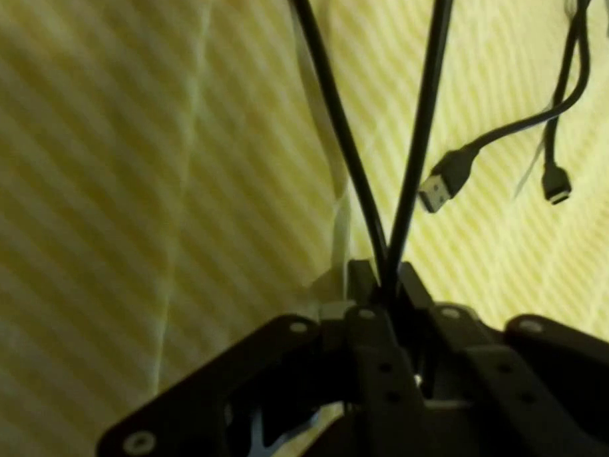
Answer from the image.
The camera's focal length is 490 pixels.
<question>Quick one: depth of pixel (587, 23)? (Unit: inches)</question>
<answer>11.2 in</answer>
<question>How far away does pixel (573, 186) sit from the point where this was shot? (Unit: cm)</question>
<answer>29.0 cm</answer>
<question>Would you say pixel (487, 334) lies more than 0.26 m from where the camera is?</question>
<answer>no</answer>
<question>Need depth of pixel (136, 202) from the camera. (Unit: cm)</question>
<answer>13.4 cm</answer>
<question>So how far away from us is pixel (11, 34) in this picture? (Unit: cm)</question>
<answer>11.3 cm</answer>
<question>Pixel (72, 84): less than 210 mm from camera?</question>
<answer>yes</answer>
